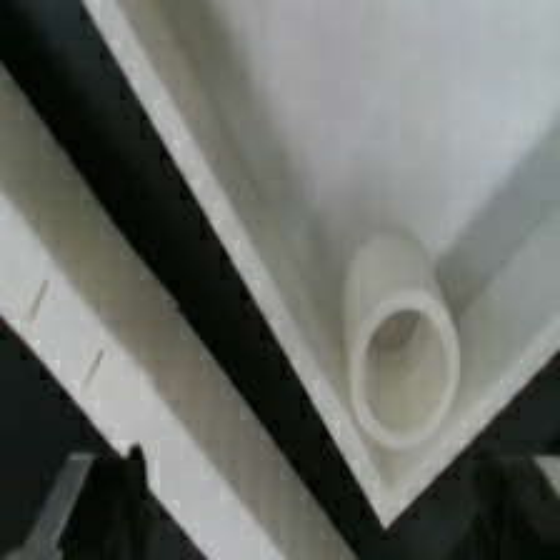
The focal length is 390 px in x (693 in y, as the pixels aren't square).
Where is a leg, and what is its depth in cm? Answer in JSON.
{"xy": [401, 366], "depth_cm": 14.8}
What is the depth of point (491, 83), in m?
0.124
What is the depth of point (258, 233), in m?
0.119
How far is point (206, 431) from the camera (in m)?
0.137
